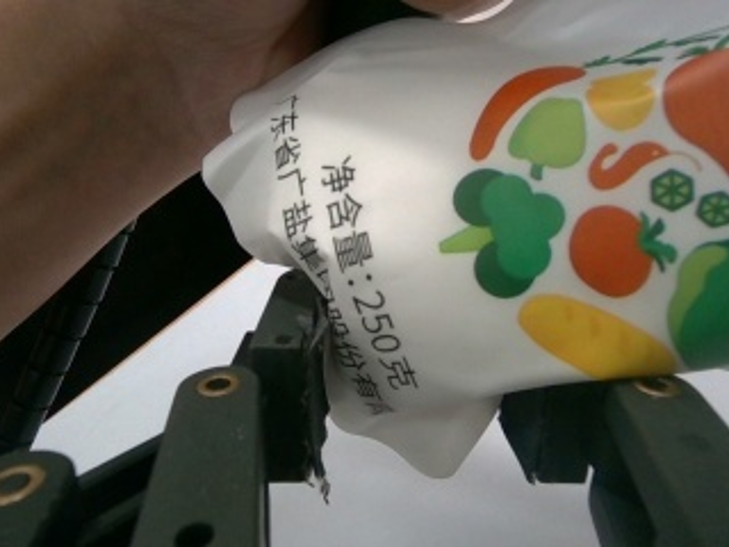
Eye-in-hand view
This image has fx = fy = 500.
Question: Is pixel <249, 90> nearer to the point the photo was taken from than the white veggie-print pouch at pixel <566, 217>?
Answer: No.

